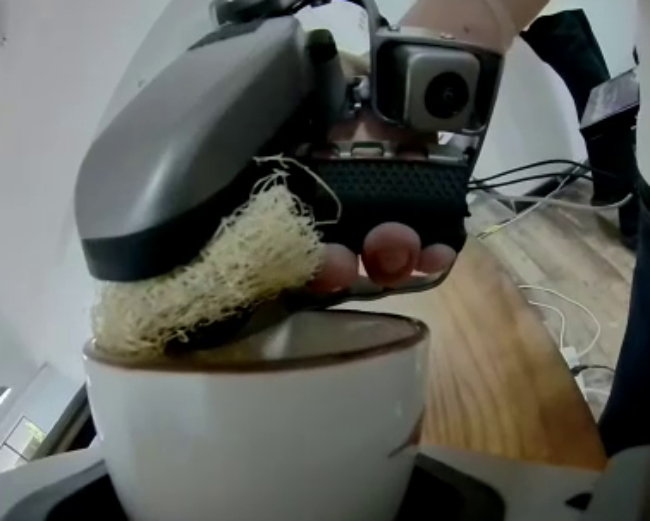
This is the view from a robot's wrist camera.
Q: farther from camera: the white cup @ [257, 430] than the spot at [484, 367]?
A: no
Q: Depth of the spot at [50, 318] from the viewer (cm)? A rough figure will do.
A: 240
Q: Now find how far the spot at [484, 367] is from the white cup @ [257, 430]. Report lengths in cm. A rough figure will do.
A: 31
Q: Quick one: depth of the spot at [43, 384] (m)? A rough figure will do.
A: 2.72
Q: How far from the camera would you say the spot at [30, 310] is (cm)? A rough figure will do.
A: 224
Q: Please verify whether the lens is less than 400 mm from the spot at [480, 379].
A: yes
